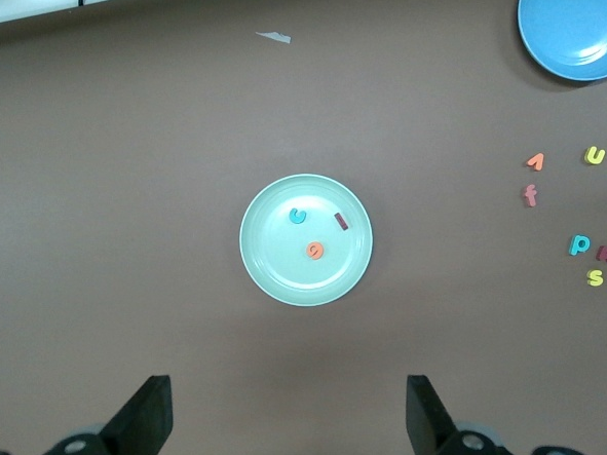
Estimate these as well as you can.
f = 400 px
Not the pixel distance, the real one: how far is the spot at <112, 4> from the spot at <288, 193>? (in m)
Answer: around 0.395 m
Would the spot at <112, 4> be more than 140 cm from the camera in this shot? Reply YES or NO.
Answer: NO
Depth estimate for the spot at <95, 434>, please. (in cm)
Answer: around 10.9 cm
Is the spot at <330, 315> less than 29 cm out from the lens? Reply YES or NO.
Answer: NO
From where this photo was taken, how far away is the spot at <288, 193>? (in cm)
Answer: around 60.5 cm
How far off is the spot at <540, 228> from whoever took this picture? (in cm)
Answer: around 59.9 cm
